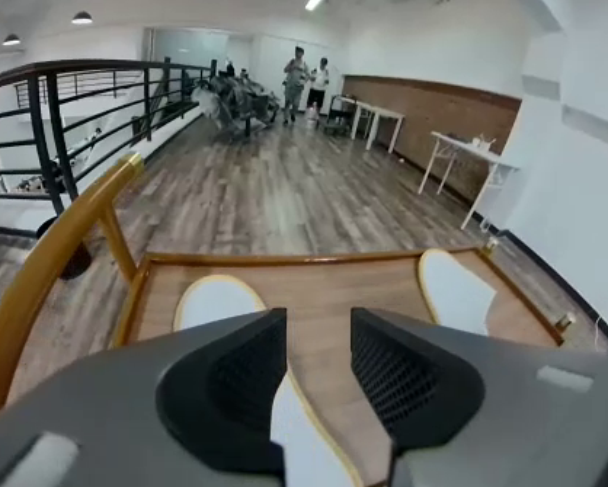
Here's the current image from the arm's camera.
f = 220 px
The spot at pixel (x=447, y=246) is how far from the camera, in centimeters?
about 162.6 centimeters
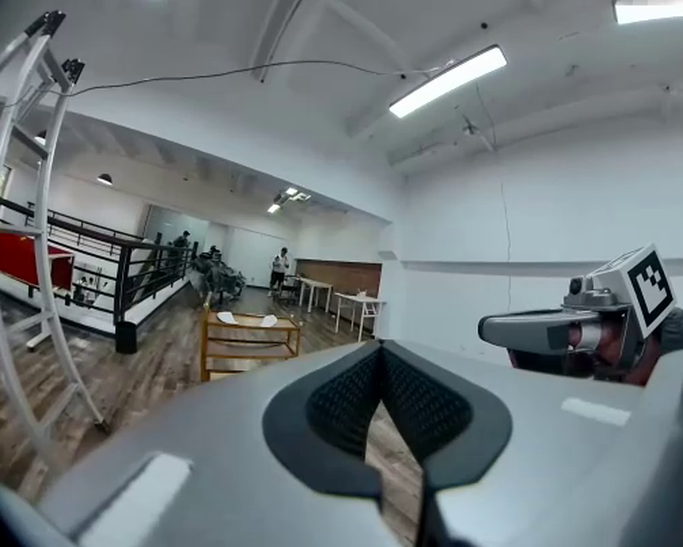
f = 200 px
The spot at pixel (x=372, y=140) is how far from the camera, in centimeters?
about 293.1 centimeters
